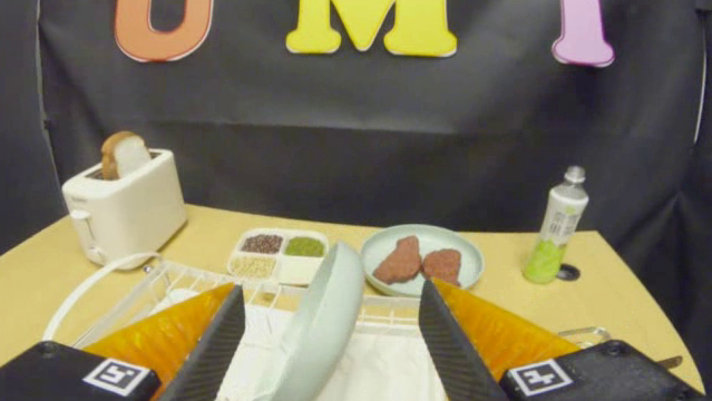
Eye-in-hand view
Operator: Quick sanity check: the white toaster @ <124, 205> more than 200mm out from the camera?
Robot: Yes
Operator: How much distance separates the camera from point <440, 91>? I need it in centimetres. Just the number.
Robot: 68.5
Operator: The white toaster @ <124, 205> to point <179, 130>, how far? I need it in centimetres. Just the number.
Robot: 35.1
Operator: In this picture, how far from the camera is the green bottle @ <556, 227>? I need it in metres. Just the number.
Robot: 0.481
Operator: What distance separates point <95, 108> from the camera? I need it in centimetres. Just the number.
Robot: 73.8
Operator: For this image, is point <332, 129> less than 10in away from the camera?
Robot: No
